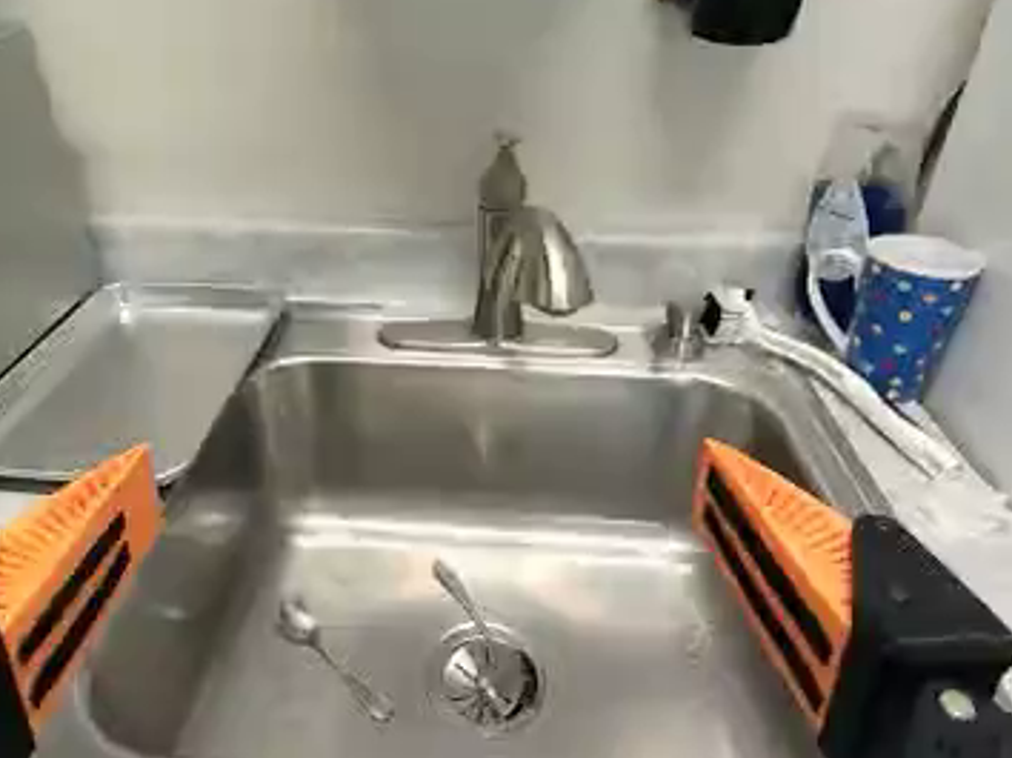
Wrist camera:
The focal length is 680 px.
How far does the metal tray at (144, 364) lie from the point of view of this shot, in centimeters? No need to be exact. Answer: 71
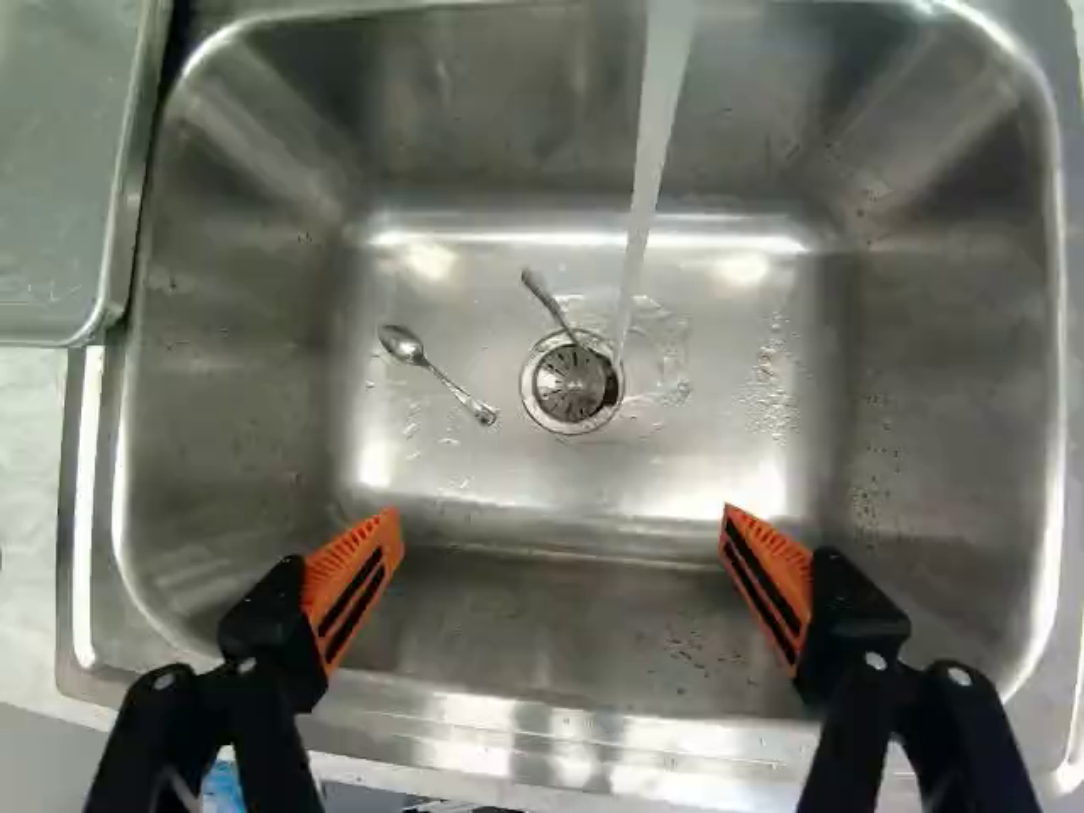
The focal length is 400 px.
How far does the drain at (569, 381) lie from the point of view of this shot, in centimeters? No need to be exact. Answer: 44
